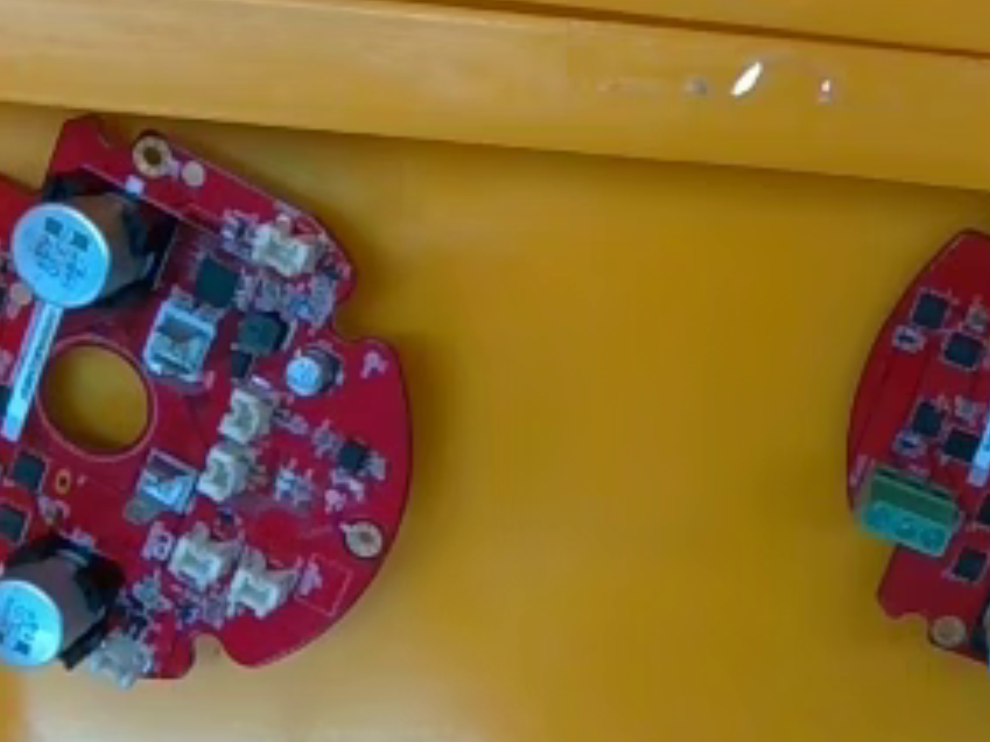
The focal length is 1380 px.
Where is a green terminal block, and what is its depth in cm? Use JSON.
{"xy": [900, 509], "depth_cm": 23.1}
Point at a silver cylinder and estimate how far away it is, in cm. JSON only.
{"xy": [78, 253], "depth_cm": 20.3}
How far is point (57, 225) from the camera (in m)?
0.202
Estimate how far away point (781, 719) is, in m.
0.266
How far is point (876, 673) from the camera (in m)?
0.263
